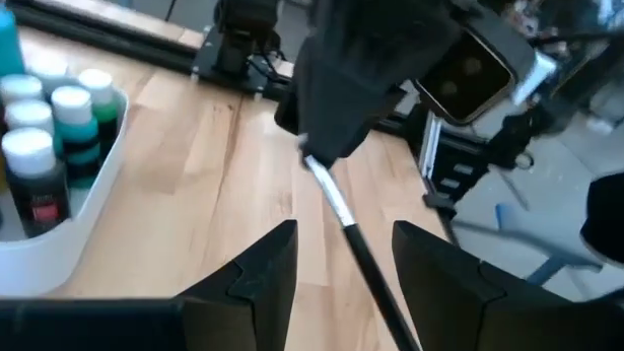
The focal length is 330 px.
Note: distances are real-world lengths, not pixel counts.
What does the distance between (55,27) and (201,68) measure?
217 millimetres

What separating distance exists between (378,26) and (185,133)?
1.224ft

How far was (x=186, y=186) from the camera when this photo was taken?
0.386m

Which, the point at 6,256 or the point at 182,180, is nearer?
the point at 6,256

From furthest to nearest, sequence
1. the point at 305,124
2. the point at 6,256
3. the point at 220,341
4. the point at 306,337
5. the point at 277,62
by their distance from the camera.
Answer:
the point at 277,62, the point at 306,337, the point at 6,256, the point at 305,124, the point at 220,341

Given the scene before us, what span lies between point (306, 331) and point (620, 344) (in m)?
0.306

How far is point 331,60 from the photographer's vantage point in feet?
0.444

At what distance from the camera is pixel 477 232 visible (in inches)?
78.77

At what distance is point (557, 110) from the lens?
62.8 centimetres

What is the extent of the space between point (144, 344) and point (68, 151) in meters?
0.327

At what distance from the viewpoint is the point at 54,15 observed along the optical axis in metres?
0.524

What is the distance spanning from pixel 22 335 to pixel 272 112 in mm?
552

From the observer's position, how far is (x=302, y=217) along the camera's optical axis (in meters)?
0.414

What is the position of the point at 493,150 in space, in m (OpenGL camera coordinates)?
(0.411, 0.056, -0.733)

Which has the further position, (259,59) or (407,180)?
(259,59)

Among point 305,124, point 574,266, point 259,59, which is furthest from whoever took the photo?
point 574,266

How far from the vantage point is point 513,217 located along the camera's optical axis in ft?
2.421

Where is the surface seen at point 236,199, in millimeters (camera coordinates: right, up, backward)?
(-91, -29, -399)

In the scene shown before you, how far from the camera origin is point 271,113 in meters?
0.568

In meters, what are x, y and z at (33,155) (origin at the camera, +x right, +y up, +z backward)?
(-0.195, 0.014, -0.232)

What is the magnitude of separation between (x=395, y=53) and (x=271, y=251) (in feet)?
0.337

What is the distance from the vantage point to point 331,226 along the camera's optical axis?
0.420m

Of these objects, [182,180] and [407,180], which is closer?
[182,180]
